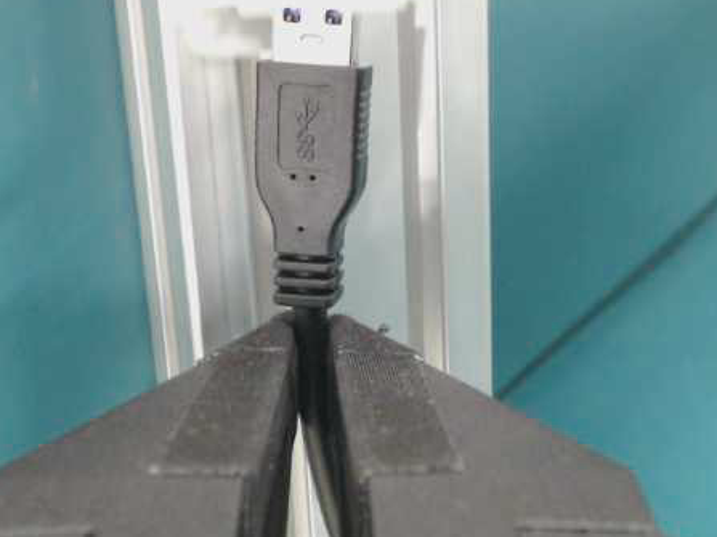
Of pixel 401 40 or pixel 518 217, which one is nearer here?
pixel 401 40

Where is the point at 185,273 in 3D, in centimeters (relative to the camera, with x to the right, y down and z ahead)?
(-2.9, 0.1, 17.2)

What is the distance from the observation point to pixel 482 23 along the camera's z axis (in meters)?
0.185

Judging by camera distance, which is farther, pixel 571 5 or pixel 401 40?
pixel 571 5

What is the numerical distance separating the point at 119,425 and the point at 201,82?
0.081 m

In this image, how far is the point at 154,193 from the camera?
182mm

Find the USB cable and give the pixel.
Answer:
(313,164)

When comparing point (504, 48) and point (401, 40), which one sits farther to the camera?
point (504, 48)

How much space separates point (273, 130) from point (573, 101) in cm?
10.3

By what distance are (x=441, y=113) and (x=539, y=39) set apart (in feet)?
0.163

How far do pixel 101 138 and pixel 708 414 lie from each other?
173mm

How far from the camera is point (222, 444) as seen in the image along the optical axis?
9.3 centimetres

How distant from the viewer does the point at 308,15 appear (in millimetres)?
147

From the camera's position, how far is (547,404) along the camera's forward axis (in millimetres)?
249

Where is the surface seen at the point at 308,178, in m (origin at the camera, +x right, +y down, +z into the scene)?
(-0.007, -0.013, 0.152)

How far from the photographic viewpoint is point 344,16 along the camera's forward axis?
0.483ft

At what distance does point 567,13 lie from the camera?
226 millimetres

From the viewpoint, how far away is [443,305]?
196 mm
